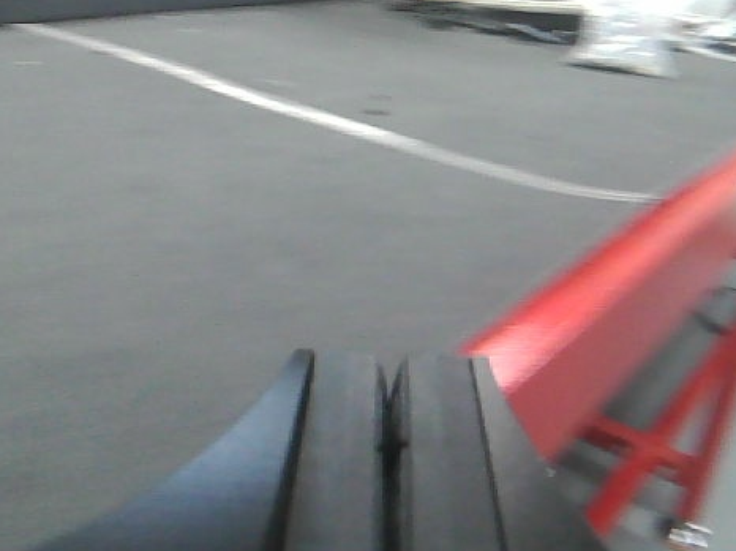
* **depth margin point (523,26) over point (626,48):** 196 mm.
* **point (71,408) z distance from camera:** 322 mm.
* **distance camera to point (229,332):** 391 mm.
* **viewer distance to point (174,188):** 558 mm.
* **point (229,332) → point (626,48) length:** 919 mm.
* **lens-to-point (76,180) distance:** 552 mm.
* **point (97,262) distance to camera:** 443 mm.
